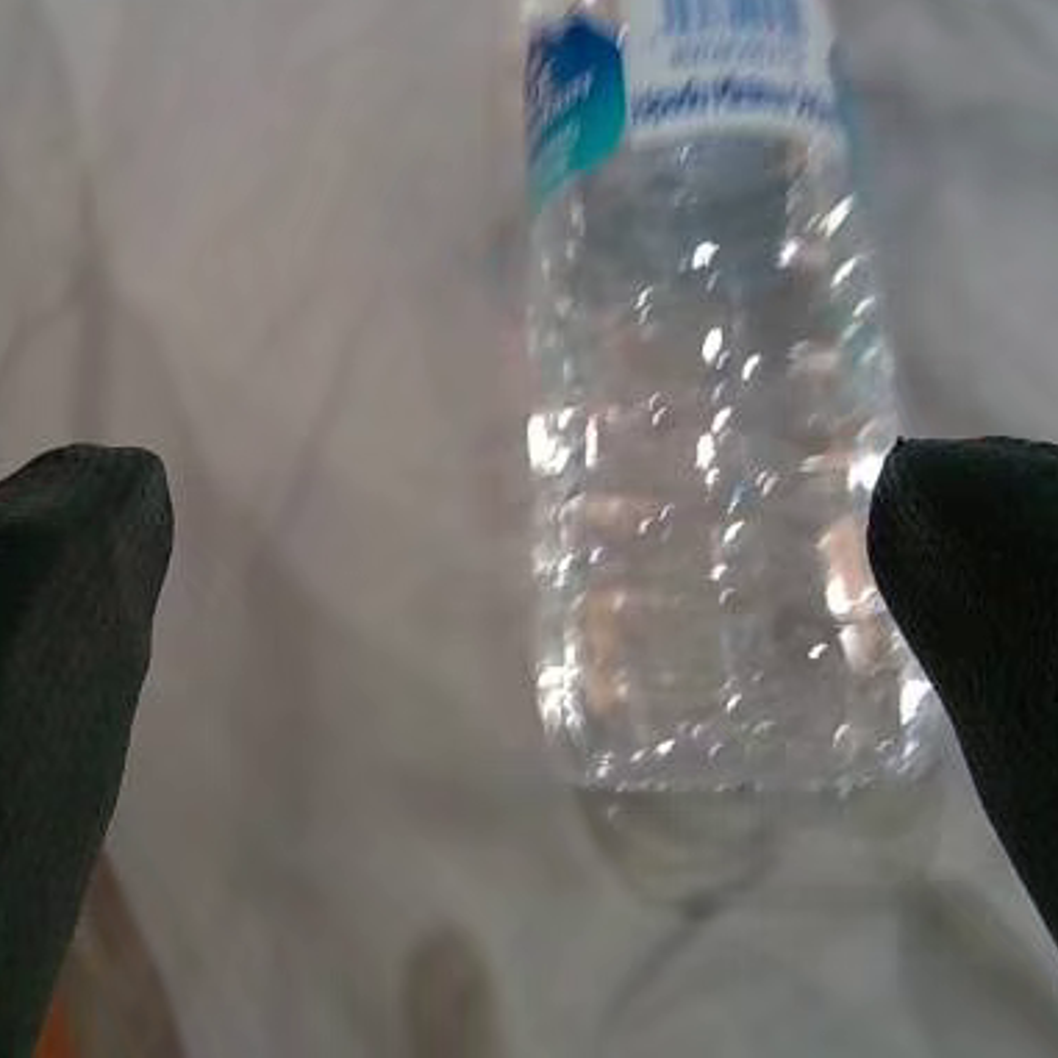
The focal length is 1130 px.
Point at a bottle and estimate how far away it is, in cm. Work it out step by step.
Position in the image: (715, 406)
Endpoints: (532, 289), (865, 242)
Size in the image = √((865 − 532)² + (289 − 242)²) = 336 px
True size ≈ 6.0 cm
Depth = focal length × true size / size in the image = 1130 × 6.0 / 336 = 20.2 cm
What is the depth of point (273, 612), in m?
0.213
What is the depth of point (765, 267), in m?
0.194
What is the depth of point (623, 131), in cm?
19.8
